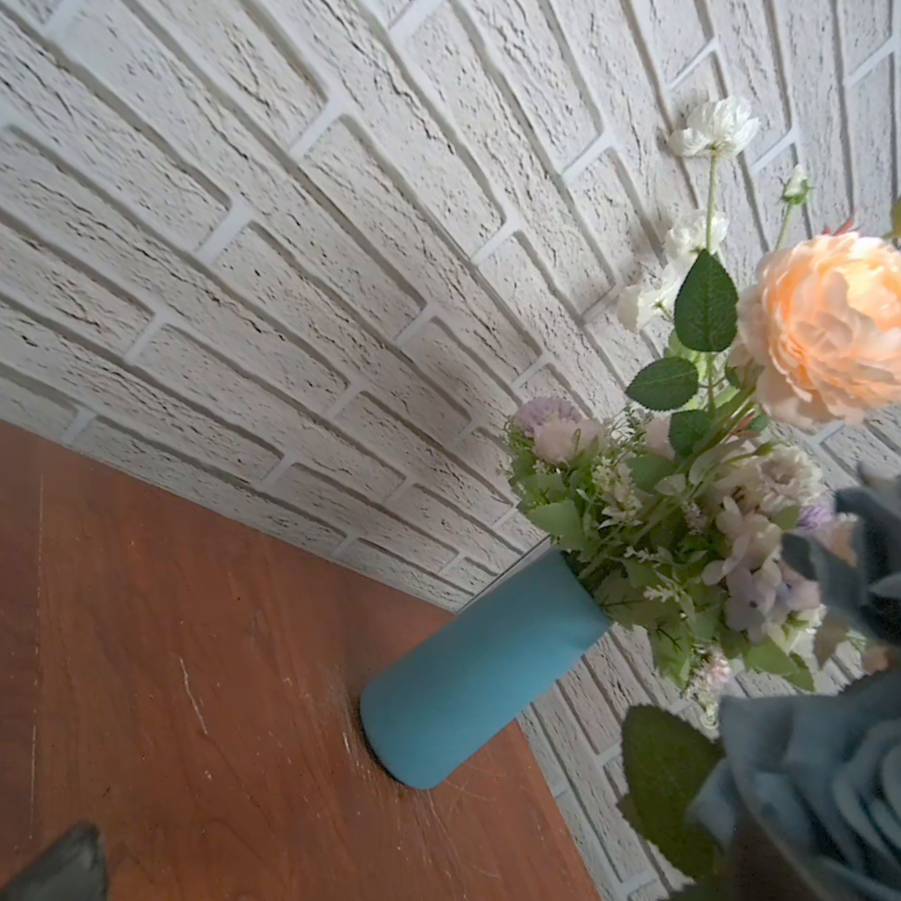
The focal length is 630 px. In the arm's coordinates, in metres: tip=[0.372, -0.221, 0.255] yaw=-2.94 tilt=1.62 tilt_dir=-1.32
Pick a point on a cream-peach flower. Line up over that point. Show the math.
Cream-peach flower: at (836, 312)
Going straight down, the gripper lands: below the image
Offset right in the image ≈ 0.085 m
Offset up in the image ≈ 0.188 m
Image right, in the arm's axes = (cos(yaw), sin(yaw)) = (cos(-2.94), sin(-2.94)) = (-0.980, -0.200)
Image up, in the arm's axes = (-sin(yaw), cos(yaw)) = (0.200, -0.980)
Move = offset right * image right + offset up * image up = 0.085 * (-0.980, -0.200) + 0.188 * (0.200, -0.980) = (-0.046, -0.201) m
New position = tip + move = (0.372, -0.221) + (-0.046, -0.201) = (0.326, -0.422) m
Length of the move = sqrt((-0.046)^2 + (-0.201)^2) = 0.206 m
Already lined up (within 0.02 m)? 0.206 >= 0.02, so no
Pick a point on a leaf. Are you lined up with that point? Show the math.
Leaf: at (662, 386)
Going straight down, the gripper lands: below the image
Offset right in the image ≈ 0.108 m
Offset up in the image ≈ 0.293 m
Image right, in the arm's axes = (cos(yaw), sin(yaw)) = (cos(-2.94), sin(-2.94)) = (-0.980, -0.200)
Image up, in the arm's axes = (-sin(yaw), cos(yaw)) = (0.200, -0.980)
Move = offset right * image right + offset up * image up = 0.108 * (-0.980, -0.200) + 0.293 * (0.200, -0.980) = (-0.047, -0.309) m
New position = tip + move = (0.372, -0.221) + (-0.047, -0.309) = (0.325, -0.530) m
Length of the move = sqrt((-0.047)^2 + (-0.309)^2) = 0.313 m
Lined up (within 0.02 m)? 0.313 >= 0.02, so no
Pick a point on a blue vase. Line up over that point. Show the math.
Blue vase: at (438, 704)
Going straight down, the gripper lands: below the image
Offset right in the image ≈ 0.195 m
Offset up in the image ≈ 0.331 m
Image right, in the arm's axes = (cos(yaw), sin(yaw)) = (cos(-2.94), sin(-2.94)) = (-0.980, -0.200)
Image up, in the arm's axes = (-sin(yaw), cos(yaw)) = (0.200, -0.980)
Move = offset right * image right + offset up * image up = 0.195 * (-0.980, -0.200) + 0.331 * (0.200, -0.980) = (-0.125, -0.363) m
New position = tip + move = (0.372, -0.221) + (-0.125, -0.363) = (0.247, -0.584) m
Length of the move = sqrt((-0.125)^2 + (-0.363)^2) = 0.384 m
Already lined up (within 0.02 m)? 0.384 >= 0.02, so no
